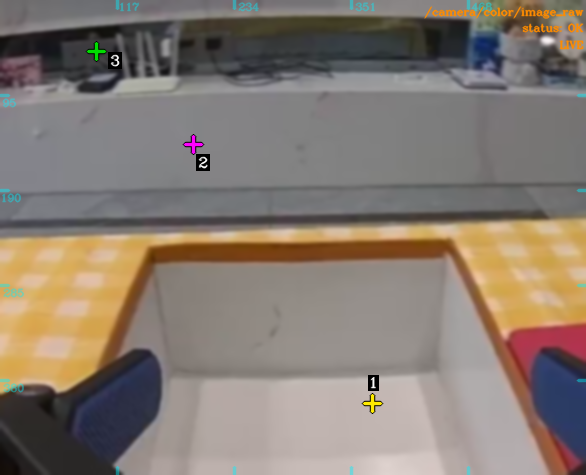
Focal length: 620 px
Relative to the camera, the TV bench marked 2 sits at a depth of 178 cm.
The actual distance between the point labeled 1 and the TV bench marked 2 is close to 145 cm.
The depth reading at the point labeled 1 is 43 cm.
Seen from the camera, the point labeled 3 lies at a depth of 188 cm.
